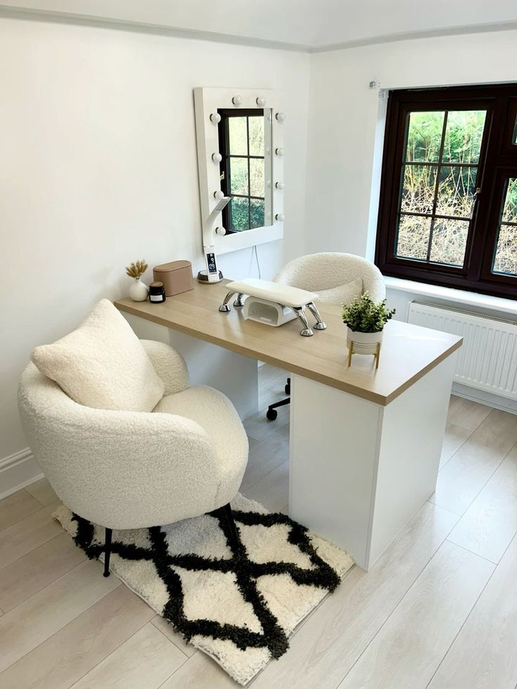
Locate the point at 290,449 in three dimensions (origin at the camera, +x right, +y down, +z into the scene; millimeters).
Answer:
(126, 414, 2014)

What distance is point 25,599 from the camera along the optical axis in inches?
71.6

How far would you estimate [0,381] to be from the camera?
7.30 feet

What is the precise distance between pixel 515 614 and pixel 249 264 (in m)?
2.26

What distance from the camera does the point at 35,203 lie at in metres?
2.13

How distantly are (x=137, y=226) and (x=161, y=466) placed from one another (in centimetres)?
138

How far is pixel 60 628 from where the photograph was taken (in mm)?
1711

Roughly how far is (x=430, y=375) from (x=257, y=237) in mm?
1550

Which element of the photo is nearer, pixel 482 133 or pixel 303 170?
pixel 482 133

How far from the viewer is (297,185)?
11.0 feet

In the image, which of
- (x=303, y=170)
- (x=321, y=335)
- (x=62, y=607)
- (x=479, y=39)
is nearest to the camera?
(x=62, y=607)

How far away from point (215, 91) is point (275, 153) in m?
0.56

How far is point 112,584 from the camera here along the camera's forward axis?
1.87 metres

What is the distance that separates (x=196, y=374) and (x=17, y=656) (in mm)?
1342

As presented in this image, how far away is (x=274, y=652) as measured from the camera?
160cm

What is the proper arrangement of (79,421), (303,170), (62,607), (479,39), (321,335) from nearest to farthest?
1. (79,421)
2. (62,607)
3. (321,335)
4. (479,39)
5. (303,170)

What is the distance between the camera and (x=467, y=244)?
3.02 m

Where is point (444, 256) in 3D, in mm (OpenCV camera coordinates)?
(1144, -539, 3145)

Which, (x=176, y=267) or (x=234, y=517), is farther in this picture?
(x=176, y=267)

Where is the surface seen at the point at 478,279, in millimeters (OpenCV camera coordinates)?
(1299, -381, 3025)

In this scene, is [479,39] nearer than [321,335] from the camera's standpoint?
No

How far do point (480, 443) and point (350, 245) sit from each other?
1457 millimetres

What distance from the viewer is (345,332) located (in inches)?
83.9
